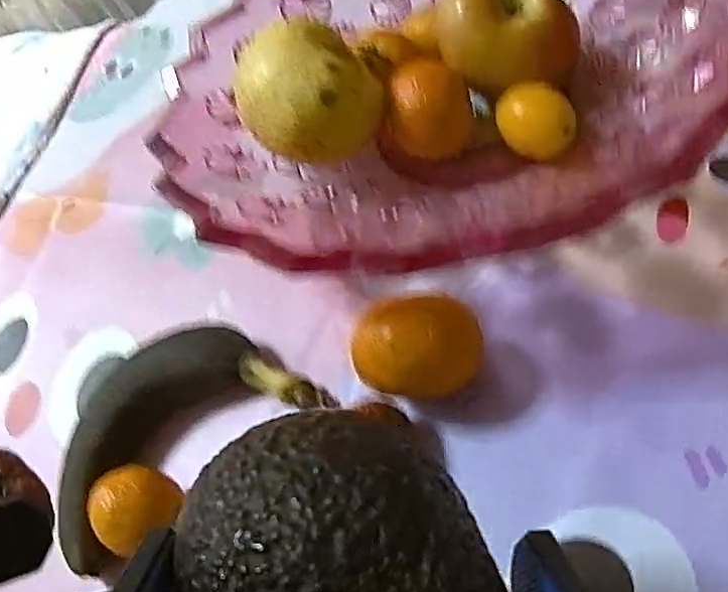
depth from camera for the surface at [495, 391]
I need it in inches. Roughly 8.7in.
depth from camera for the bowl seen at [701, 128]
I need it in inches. Roughly 6.5in.
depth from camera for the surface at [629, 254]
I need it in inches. Roughly 9.0in.
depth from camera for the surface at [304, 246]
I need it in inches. Roughly 7.8in.
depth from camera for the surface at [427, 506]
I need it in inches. Roughly 3.6in.
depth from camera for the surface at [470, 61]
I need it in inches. Roughly 9.9in.
